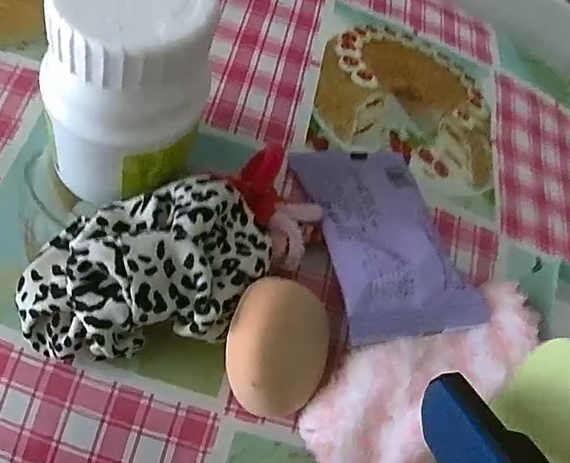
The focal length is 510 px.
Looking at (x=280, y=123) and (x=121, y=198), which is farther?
(x=280, y=123)

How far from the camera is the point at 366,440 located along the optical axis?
0.164m

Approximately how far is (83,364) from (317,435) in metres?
0.089

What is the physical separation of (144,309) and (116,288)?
11 mm

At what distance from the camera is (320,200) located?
0.221 m

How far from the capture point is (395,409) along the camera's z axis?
168 millimetres

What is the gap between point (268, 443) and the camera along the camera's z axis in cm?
18.5

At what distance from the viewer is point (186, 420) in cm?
17.9

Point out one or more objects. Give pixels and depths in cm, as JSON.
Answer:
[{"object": "black-and-white spotted scrunchie", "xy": [139, 275], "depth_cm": 15.2}, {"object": "white lidded jar", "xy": [127, 67], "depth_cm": 12.4}, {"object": "fluffy pink cloth", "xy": [382, 433], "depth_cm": 16.6}, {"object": "purple sachet", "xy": [390, 242], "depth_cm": 20.2}]

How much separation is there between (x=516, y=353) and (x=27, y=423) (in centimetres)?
18.3

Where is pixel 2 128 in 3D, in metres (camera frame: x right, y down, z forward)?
(-0.125, -0.047, 0.201)

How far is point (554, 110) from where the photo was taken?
0.324m

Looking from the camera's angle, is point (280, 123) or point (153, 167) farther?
point (280, 123)

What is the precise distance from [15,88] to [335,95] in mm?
162

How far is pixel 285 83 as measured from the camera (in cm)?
25.8

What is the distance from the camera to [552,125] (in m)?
0.317

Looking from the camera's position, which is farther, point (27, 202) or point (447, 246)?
point (447, 246)

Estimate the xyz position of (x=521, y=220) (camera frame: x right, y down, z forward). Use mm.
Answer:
(136, -6, 272)
